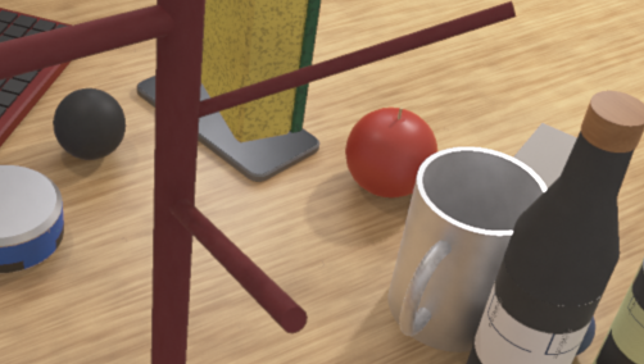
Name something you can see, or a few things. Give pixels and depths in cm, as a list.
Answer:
- ball (89, 123): 74.4 cm

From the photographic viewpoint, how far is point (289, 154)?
0.806 metres

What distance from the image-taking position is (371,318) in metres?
0.691

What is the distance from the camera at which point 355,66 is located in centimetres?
38.6

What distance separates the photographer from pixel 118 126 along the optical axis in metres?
0.760

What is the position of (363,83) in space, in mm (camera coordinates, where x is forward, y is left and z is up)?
(912, -38, 90)

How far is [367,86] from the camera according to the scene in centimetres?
90.9

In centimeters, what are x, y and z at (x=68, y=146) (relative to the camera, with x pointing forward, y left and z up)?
(75.4, 19.5, 2.7)

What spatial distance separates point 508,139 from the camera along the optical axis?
2.867 feet

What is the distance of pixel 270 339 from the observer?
66.5 centimetres

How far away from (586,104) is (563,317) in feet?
1.332

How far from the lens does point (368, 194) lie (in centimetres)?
79.4
